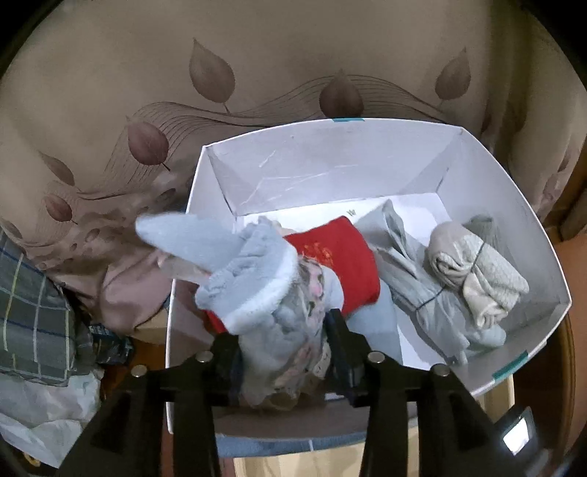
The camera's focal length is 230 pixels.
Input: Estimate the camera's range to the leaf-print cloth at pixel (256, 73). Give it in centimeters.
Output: It's about 19 centimeters away.
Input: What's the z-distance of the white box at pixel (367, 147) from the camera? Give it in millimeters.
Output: Roughly 209 millimeters.
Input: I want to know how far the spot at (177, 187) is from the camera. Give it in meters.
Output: 0.36 meters.
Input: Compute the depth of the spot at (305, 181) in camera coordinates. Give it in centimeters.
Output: 24 centimeters.
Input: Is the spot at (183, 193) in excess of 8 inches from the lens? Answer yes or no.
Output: Yes.
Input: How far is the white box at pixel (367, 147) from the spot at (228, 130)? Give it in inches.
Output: The distance is about 7 inches.
